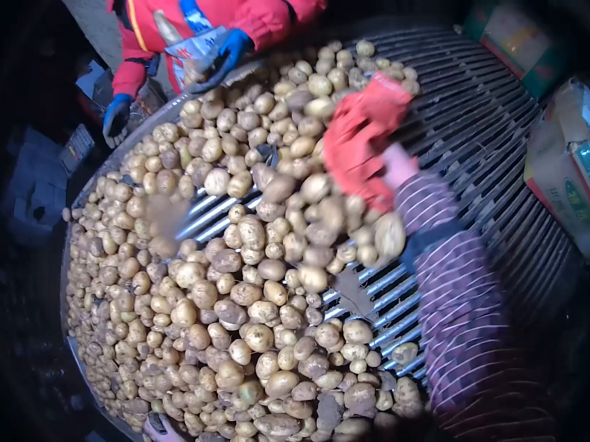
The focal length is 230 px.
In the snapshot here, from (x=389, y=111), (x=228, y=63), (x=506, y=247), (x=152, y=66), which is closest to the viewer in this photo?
(x=389, y=111)

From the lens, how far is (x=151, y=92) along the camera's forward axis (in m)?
0.876

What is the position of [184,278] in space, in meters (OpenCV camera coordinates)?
(-0.195, 0.099, 0.355)

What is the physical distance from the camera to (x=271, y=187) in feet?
1.155

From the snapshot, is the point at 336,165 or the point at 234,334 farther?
the point at 234,334

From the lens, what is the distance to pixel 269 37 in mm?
304

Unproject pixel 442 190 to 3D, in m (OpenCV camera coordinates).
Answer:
(0.213, -0.044, 0.276)

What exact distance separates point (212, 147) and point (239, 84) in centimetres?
17.9

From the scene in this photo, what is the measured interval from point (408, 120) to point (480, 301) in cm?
41.3

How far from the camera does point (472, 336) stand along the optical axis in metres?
0.162

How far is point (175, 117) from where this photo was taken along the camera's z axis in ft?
1.606

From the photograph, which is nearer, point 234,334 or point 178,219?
point 234,334

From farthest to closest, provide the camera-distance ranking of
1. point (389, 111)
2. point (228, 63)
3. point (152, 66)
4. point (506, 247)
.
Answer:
point (152, 66), point (506, 247), point (228, 63), point (389, 111)

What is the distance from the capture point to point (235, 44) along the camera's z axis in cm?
27.8

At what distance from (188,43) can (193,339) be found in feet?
1.858

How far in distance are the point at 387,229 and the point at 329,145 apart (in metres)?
0.152

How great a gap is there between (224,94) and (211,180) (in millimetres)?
204

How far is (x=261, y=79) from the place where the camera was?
45.4 centimetres

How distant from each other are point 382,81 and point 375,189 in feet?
0.642

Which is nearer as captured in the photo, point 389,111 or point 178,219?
point 389,111

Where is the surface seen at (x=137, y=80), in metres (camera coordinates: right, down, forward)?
(-0.463, -0.387, 0.430)

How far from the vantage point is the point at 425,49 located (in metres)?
0.465

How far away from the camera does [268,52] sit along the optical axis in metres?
0.415
